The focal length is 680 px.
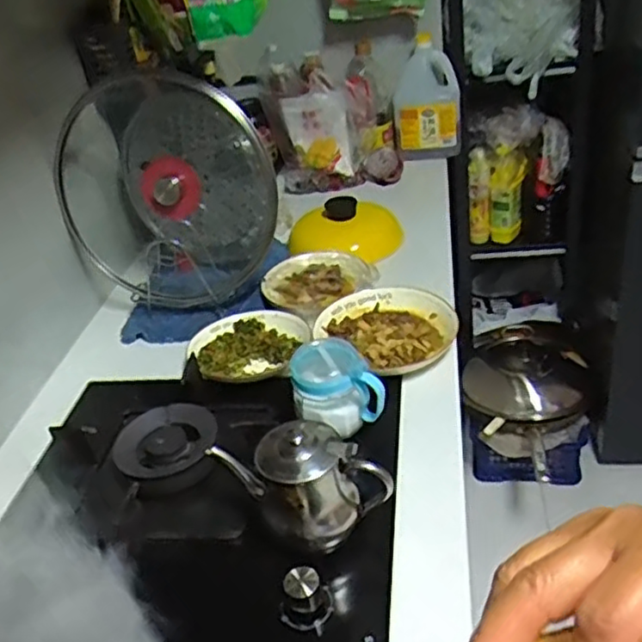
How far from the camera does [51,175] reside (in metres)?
1.058

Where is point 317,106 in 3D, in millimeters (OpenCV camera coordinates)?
(-8, -439, 1395)

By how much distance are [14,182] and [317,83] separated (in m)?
0.626

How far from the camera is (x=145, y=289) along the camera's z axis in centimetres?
108.9

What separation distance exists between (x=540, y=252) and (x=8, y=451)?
1.429 m

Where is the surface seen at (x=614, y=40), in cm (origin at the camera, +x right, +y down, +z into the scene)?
(60.9, -58.1, 141.3)

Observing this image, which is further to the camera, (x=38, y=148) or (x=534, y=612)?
(x=38, y=148)

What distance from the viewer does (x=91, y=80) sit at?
115.1cm

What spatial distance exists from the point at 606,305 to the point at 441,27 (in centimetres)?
81.2

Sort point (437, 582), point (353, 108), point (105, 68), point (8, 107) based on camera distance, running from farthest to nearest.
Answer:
point (353, 108)
point (105, 68)
point (8, 107)
point (437, 582)

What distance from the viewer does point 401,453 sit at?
775mm

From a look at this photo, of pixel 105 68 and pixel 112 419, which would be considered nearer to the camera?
pixel 112 419

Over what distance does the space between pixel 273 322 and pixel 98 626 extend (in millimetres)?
633

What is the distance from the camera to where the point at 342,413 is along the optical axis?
2.560 ft

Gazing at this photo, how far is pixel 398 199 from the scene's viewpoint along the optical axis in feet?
4.643

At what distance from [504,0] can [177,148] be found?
2.823 feet

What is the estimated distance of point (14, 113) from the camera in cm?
104.1

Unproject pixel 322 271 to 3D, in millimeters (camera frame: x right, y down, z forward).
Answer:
(2, -80, 1096)

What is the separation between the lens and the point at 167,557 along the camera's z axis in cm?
68.3

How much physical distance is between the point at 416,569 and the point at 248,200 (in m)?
0.634

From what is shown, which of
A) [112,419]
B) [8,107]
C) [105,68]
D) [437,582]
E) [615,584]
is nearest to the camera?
[615,584]

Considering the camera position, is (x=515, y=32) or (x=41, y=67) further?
(x=515, y=32)

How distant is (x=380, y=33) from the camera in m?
1.422
